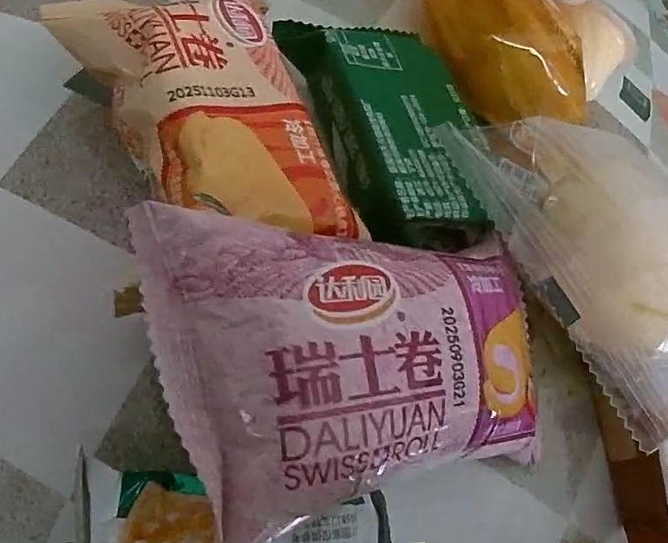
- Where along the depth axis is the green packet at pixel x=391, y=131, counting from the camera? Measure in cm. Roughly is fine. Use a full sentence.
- From the viewpoint of this photo, the green packet at pixel x=391, y=131 is 14 cm away.
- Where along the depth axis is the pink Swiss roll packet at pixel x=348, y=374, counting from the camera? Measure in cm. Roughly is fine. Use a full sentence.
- From the viewpoint of this photo, the pink Swiss roll packet at pixel x=348, y=374 is 9 cm away.
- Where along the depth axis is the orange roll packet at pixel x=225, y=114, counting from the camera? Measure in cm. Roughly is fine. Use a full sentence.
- From the viewpoint of this photo, the orange roll packet at pixel x=225, y=114 is 11 cm away.
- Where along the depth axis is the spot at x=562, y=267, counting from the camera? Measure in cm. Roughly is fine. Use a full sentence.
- From the viewpoint of this photo, the spot at x=562, y=267 is 11 cm away.
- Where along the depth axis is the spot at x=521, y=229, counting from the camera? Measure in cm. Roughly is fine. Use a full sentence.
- From the viewpoint of this photo, the spot at x=521, y=229 is 12 cm away.
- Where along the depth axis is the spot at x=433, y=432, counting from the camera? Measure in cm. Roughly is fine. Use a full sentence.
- From the viewpoint of this photo, the spot at x=433, y=432 is 9 cm away.
